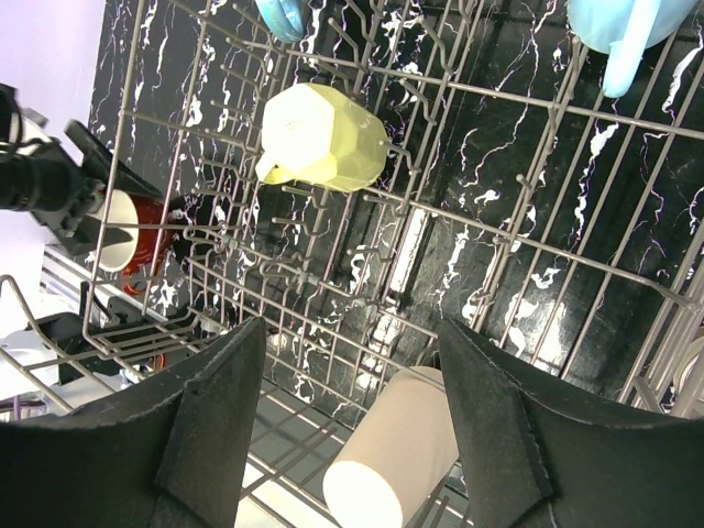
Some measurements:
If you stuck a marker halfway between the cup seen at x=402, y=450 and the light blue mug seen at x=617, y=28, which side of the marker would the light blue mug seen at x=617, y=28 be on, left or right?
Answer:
right
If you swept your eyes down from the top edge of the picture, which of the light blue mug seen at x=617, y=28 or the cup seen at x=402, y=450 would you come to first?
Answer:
the light blue mug
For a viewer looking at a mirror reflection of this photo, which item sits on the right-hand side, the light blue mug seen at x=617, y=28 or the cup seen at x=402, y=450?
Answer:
the cup
